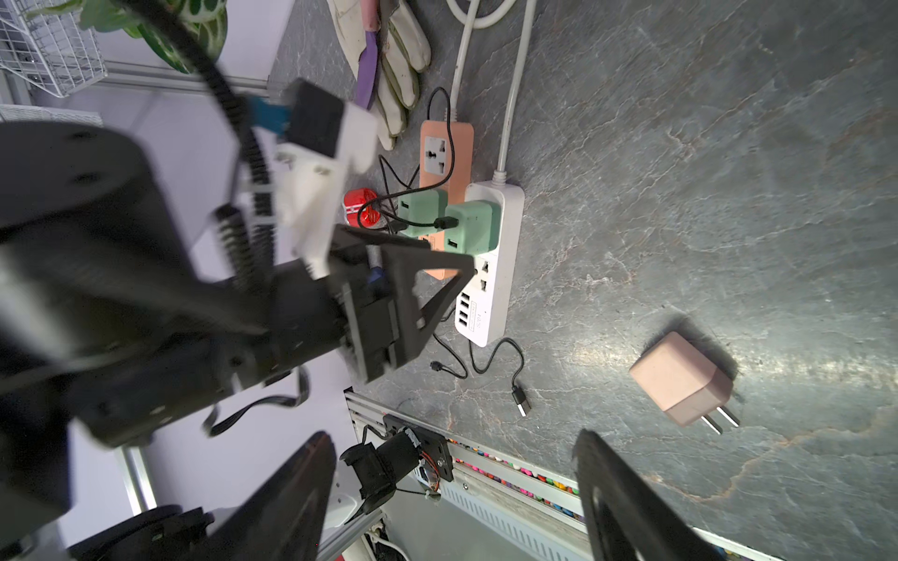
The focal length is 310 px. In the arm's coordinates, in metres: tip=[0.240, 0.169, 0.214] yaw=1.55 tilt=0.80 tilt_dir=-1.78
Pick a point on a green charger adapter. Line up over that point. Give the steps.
Green charger adapter: at (472, 238)
Going straight down, the gripper lands at: (654, 278)
Offset right in the picture ≈ -0.120 m
Offset up in the picture ≈ 0.019 m
Picture right, in the arm's axes = (cos(yaw), sin(yaw)) = (cos(1.55), sin(1.55)) = (0.021, 1.000)
Picture up, in the arm's axes = (-sin(yaw), cos(yaw)) = (-1.000, 0.021)
Move = offset right × picture right + offset up × picture up = -0.120 × (0.021, 1.000) + 0.019 × (-1.000, 0.021) = (-0.022, -0.120) m
New position = tip + move = (0.240, 0.169) + (-0.022, -0.120) = (0.218, 0.049) m
Length of the move = √((-0.022)² + (-0.120)²) = 0.122 m
Lined up to begin with (within 0.02 m)? 0.122 ≥ 0.02, so no
